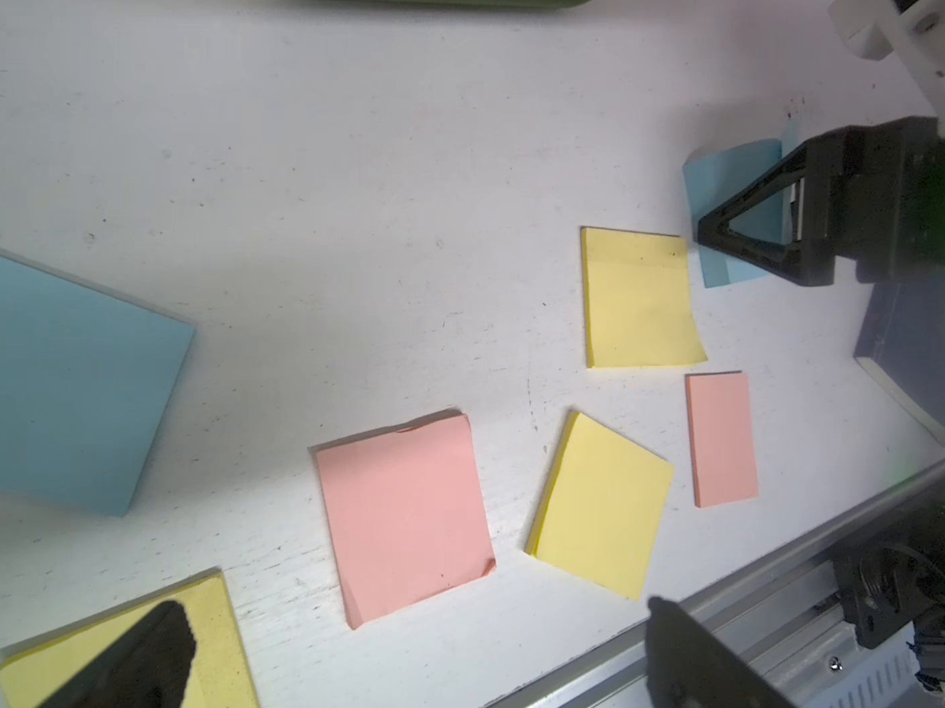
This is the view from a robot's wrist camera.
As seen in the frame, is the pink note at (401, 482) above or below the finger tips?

above

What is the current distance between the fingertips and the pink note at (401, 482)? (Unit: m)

0.12

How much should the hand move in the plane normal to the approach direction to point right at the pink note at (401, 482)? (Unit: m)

0.01 left, 0.05 down

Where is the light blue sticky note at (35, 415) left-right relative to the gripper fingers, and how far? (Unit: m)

0.15 left

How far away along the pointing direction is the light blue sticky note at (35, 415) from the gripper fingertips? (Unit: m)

0.09

